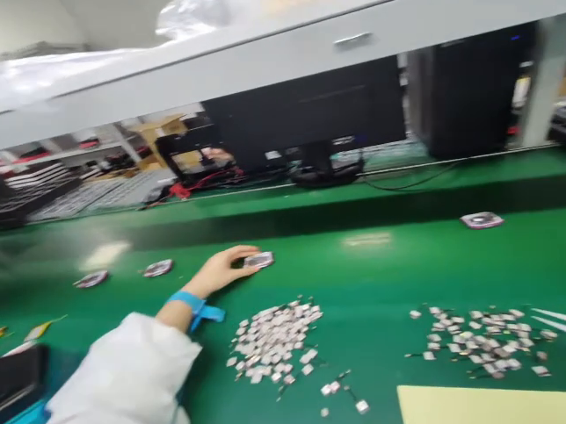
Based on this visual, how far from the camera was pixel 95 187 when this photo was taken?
3.703ft

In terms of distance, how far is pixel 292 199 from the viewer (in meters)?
0.656

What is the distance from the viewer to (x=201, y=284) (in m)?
0.429

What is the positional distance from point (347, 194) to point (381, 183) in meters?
0.089

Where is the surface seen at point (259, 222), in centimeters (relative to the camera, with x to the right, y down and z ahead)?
(-5.2, 3.0, 64.1)

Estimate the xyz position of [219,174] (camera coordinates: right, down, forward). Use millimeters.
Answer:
(-187, -149, 803)

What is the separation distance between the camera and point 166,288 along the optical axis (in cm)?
56.8

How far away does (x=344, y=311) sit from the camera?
37.9cm

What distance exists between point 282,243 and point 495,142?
56.3cm

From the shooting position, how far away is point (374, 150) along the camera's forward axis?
750 mm

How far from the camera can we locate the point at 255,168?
771 millimetres

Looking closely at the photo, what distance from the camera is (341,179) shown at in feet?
2.253

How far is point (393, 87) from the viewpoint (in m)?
0.545

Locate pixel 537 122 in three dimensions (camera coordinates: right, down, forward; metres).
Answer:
(0.538, -0.250, 0.529)
